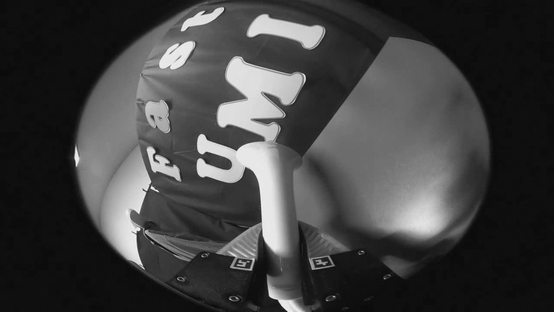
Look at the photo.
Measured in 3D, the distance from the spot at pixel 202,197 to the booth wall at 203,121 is 66.9 centimeters.
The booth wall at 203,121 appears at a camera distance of 56.4 centimeters.
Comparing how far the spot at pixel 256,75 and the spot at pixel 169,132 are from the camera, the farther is the spot at pixel 169,132.
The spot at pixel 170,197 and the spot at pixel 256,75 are 133.5 centimeters apart.
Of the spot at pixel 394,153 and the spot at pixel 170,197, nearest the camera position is the spot at pixel 394,153.
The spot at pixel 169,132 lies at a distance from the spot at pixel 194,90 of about 34.7 centimeters.
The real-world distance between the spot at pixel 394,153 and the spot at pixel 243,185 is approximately 78.2 centimeters.
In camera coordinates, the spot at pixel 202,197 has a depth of 91.4 centimeters.
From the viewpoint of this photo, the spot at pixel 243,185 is 80.2 centimeters away.
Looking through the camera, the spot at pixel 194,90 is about 45.6 centimeters away.
